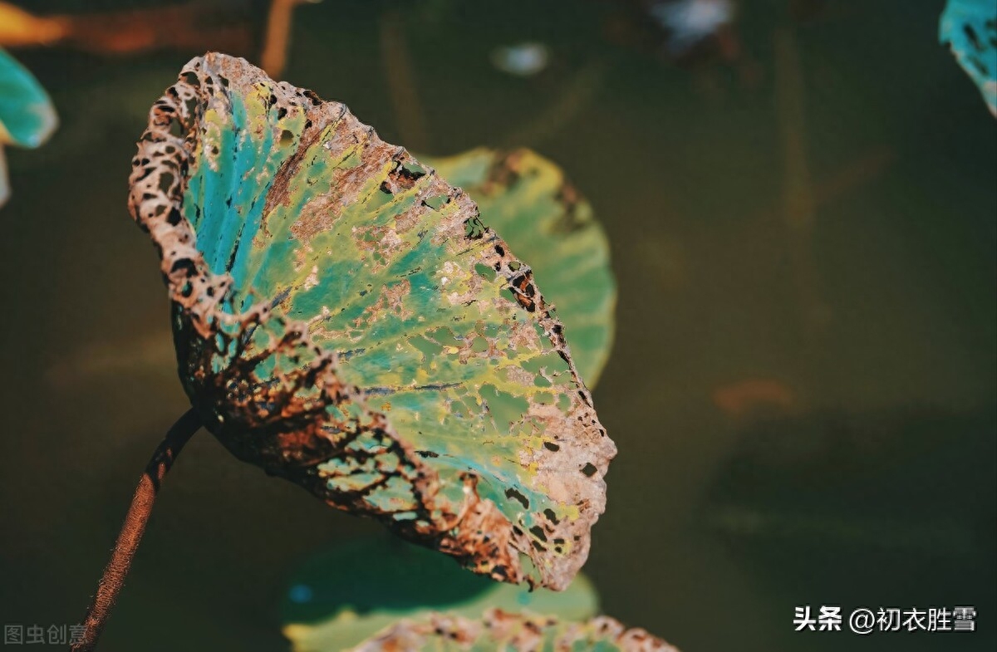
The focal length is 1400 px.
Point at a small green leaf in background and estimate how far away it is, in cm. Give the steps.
Pixel: (547, 242)
Edge pixels: (483, 148), (611, 347)
Span in the image = √((611 - 483)² + (347 - 148)²) = 237 px
Physical span ≈ 14.0 cm
Distance = focal length × physical span / span in the image = 1400 × 14.0 / 237 = 82.7 cm
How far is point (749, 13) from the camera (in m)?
0.828
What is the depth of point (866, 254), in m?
0.842
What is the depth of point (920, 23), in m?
0.834
